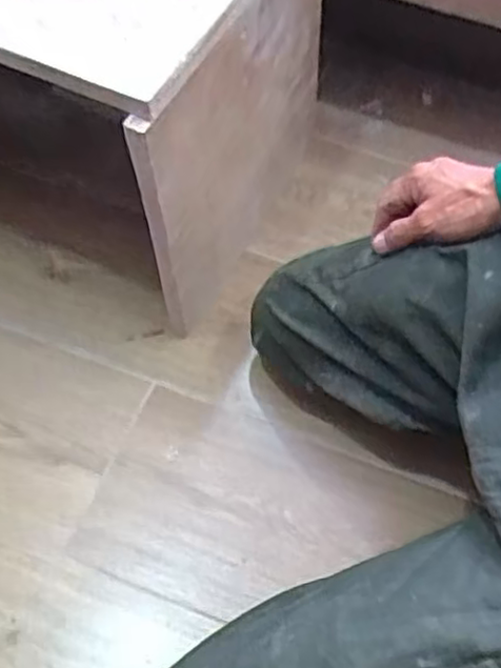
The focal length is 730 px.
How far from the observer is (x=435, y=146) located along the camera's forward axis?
3.169 feet

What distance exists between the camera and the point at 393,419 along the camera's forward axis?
651 mm

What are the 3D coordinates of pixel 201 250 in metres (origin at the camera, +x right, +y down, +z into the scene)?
(-0.047, -0.080, 0.745)

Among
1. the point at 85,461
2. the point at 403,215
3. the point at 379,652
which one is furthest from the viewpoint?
the point at 85,461

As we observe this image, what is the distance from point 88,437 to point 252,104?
0.373 meters

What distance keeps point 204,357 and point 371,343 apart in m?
0.245

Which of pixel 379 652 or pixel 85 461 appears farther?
pixel 85 461

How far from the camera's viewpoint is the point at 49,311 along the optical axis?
2.756ft

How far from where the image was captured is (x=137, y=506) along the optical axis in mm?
718

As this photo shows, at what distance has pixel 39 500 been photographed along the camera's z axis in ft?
2.380

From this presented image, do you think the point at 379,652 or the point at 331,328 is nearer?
the point at 379,652

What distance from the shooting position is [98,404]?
78.5 centimetres

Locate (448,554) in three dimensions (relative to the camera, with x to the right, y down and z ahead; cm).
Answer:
(14.1, 15.8, 49.5)

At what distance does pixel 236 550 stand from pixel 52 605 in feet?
0.582

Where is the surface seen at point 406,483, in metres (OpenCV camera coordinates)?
(0.162, 0.156, 0.729)

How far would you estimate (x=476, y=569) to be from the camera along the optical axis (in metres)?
0.477

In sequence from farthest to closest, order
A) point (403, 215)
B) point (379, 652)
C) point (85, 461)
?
1. point (85, 461)
2. point (403, 215)
3. point (379, 652)

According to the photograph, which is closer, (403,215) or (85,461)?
(403,215)

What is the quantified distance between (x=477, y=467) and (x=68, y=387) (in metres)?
0.465

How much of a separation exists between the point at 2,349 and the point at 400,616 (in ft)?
1.762

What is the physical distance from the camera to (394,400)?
2.111 feet

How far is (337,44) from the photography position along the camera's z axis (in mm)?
989

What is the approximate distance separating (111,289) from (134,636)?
15.23 inches
